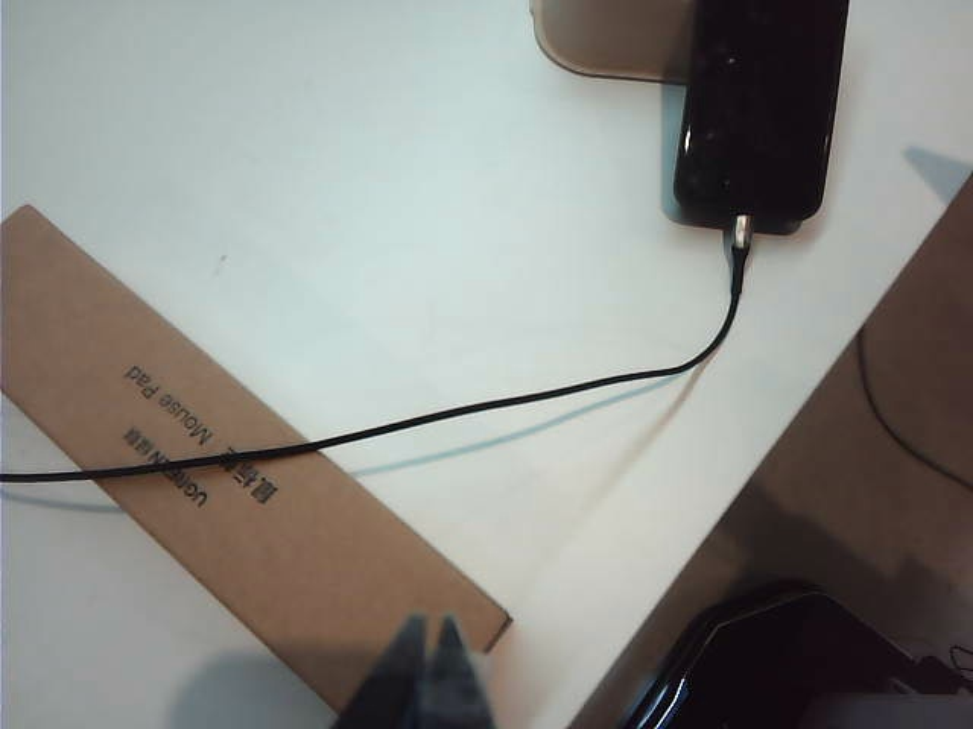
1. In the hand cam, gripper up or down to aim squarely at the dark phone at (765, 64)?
up
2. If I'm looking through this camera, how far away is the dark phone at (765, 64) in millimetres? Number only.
379
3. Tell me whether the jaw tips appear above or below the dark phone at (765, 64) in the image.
below
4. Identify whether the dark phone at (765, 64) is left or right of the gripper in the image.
right
